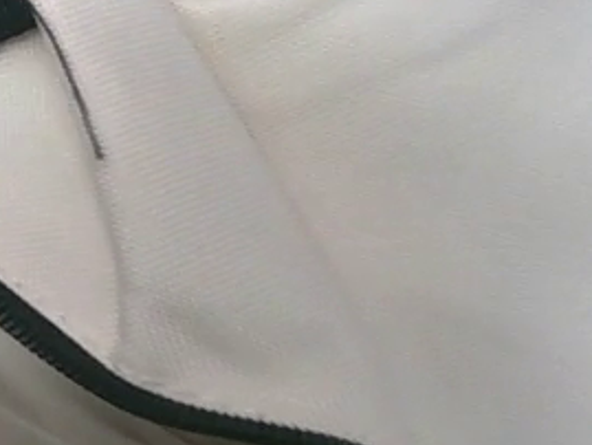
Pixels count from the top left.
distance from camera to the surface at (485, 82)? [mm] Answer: 152
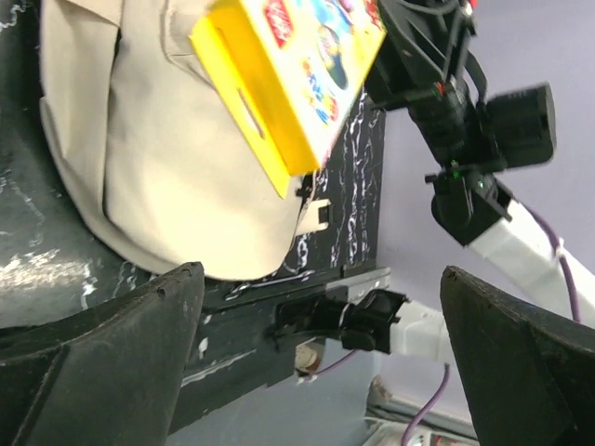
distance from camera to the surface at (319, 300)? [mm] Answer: 628
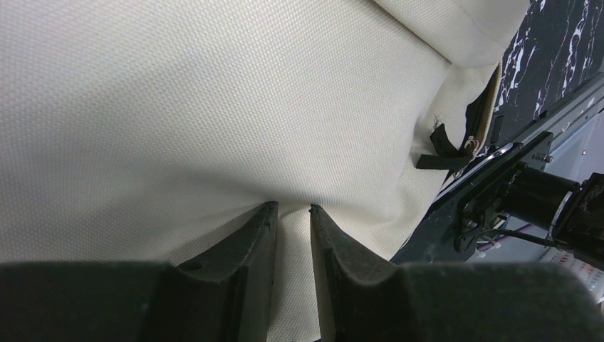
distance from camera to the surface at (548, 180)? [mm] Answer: 338
